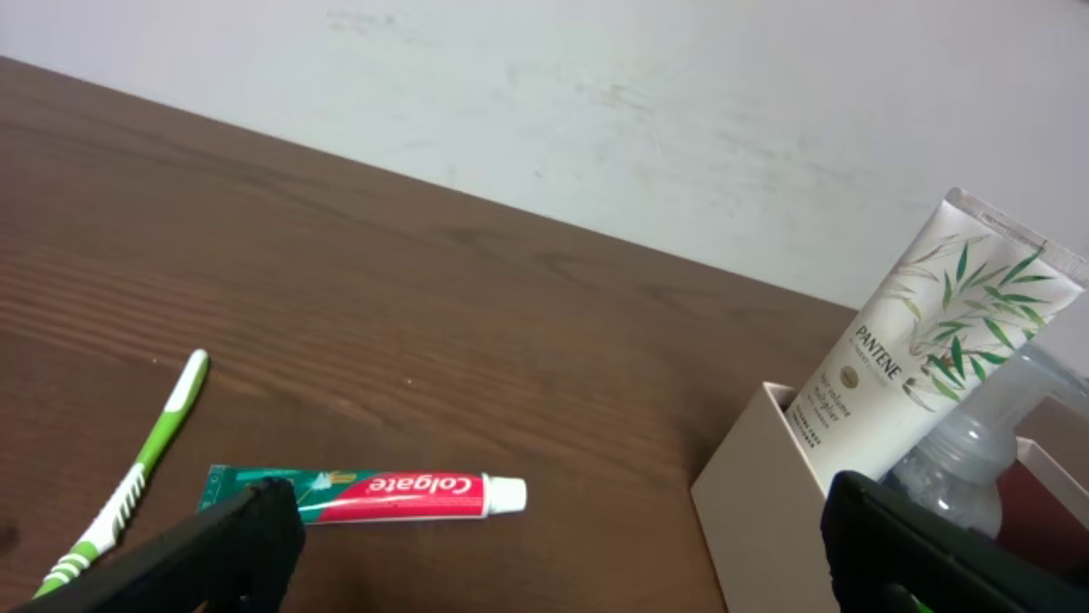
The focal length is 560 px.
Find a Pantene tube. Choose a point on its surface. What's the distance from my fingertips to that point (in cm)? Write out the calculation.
Where the fingertips would meet: at (543, 504), depth ≈ 9.5 cm
Pantene tube: at (980, 281), depth ≈ 20.8 cm
Forward = object depth − fingertip depth = 20.8 − 9.5 = 11.3 cm
Right of the fingertips ≈ 16.5 cm
Down from the fingertips ≈ -4.4 cm
Total distance = √(forward² + right² + down²) = √(11.3² + 16.5² + (-4.4)²) = 20.5 cm
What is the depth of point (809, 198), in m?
0.604
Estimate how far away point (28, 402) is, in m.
0.256
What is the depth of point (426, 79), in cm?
54.6
